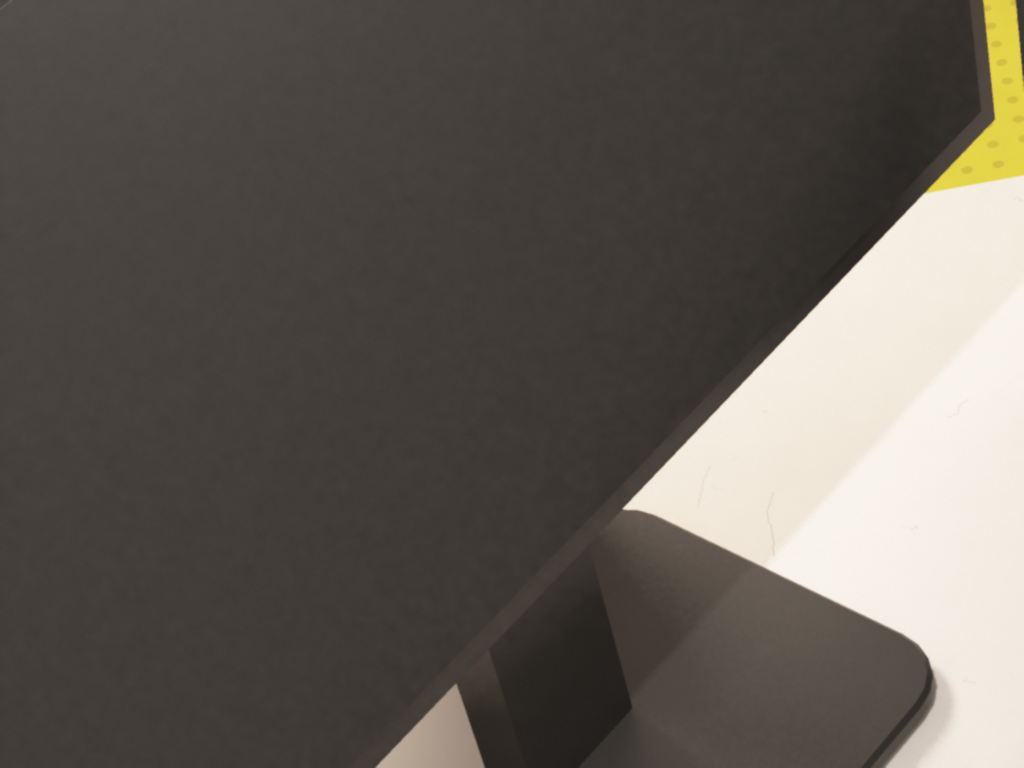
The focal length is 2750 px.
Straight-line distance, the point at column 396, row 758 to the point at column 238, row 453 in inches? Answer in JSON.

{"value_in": 10.9}

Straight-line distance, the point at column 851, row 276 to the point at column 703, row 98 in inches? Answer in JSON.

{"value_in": 11.7}

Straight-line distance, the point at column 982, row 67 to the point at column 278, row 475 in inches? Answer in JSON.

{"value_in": 14.6}

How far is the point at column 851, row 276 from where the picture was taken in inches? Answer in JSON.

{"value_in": 46.6}

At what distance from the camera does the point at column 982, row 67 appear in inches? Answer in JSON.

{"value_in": 40.9}

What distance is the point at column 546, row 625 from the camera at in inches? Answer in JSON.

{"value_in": 37.9}

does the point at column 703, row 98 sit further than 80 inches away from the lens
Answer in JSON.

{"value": false}

